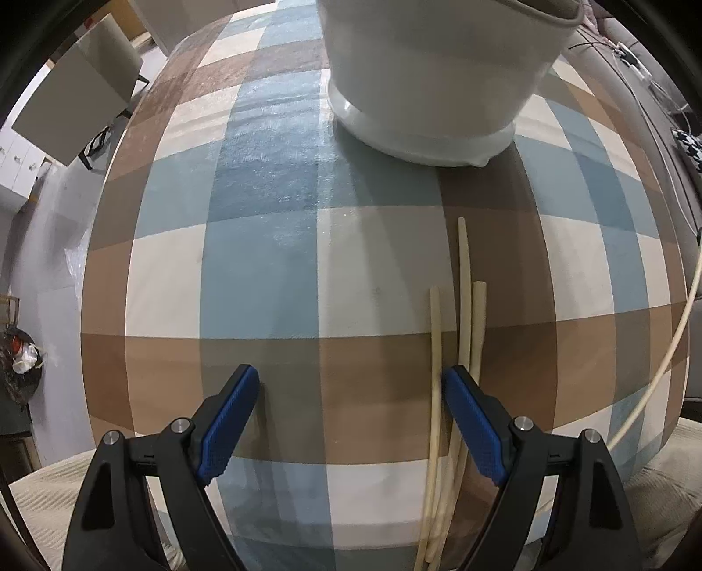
How far off is the spot at (218,151) from whoever took this picture? 13.6 cm
Tell me if the spot at (381,258) is beyond 5 cm from the camera. Yes or no? yes
Identify the one closer to the camera: the spot at (468,386) or the spot at (246,109). the spot at (468,386)
So how far away from us is the spot at (432,140) in this picture? 10.4 cm
Measure the straight-line distance from the spot at (218,151) to the spot at (328,287). 11.3 cm
Estimate how far the spot at (381,258) lies from the spot at (468,386) in the physical scene. 6.8 cm
Depth of the spot at (342,282) from the viewer? 12.3 cm
From the camera, how far is the spot at (328,287)? 12.2 cm
